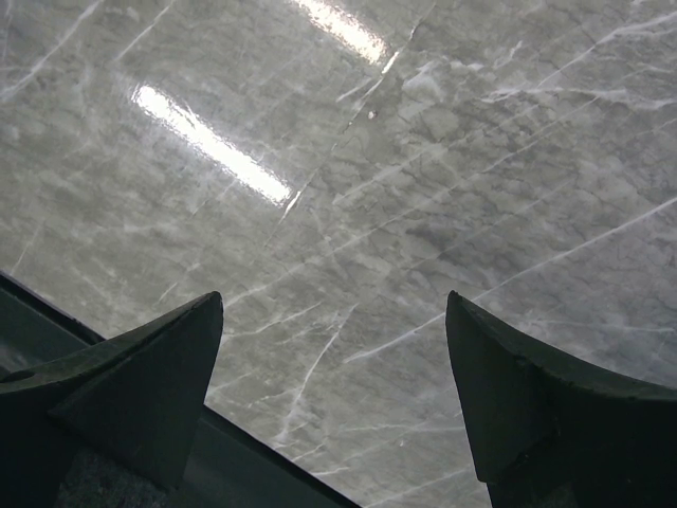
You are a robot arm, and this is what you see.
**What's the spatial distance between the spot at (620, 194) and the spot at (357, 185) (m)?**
approx. 0.163 m

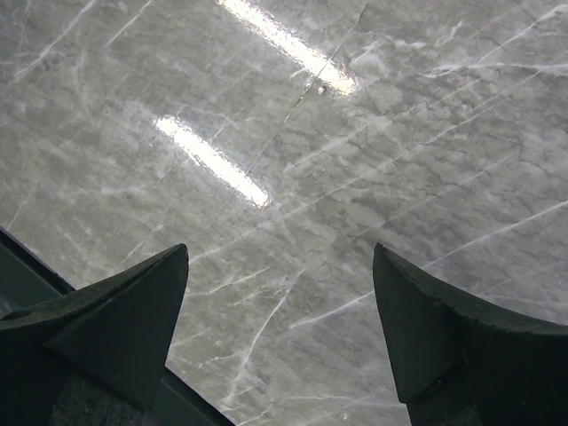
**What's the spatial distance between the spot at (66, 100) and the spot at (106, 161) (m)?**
approx. 0.057 m

